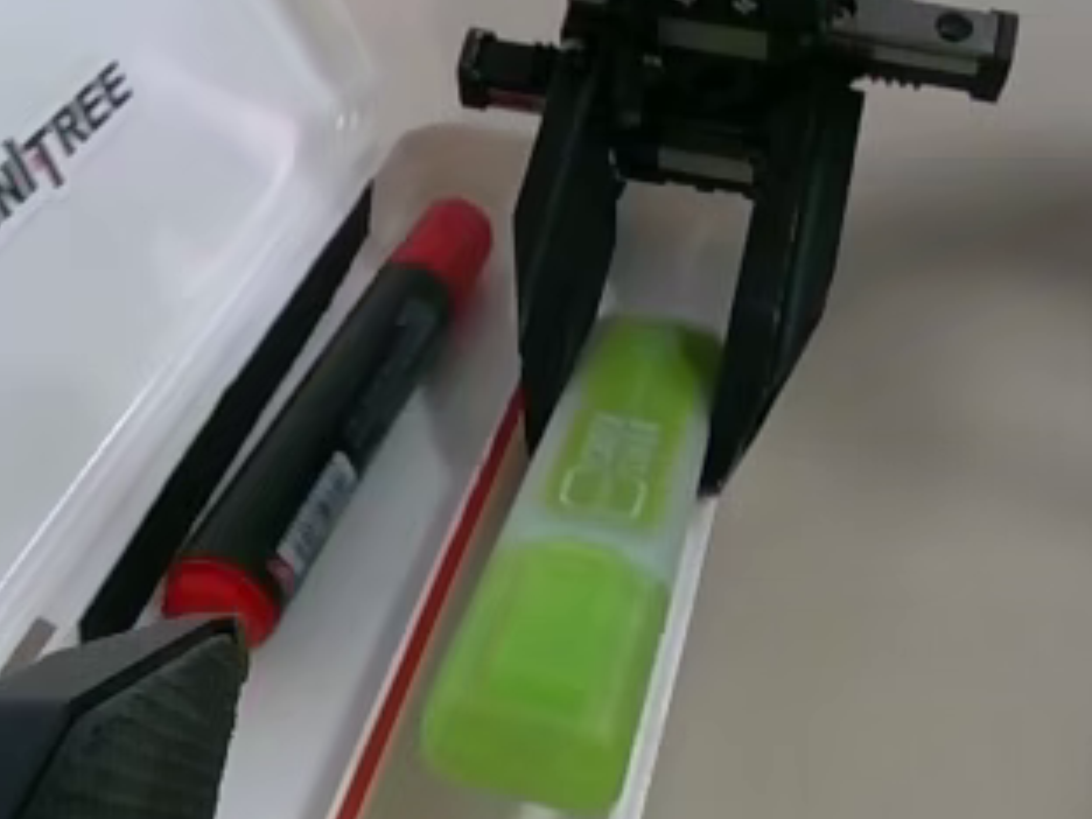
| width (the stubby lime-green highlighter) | 3cm |
